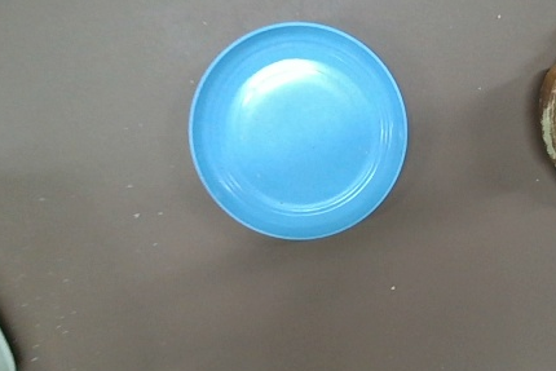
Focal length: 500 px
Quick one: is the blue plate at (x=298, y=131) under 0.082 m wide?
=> No.
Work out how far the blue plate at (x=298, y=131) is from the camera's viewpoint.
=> Approx. 47.5 cm.
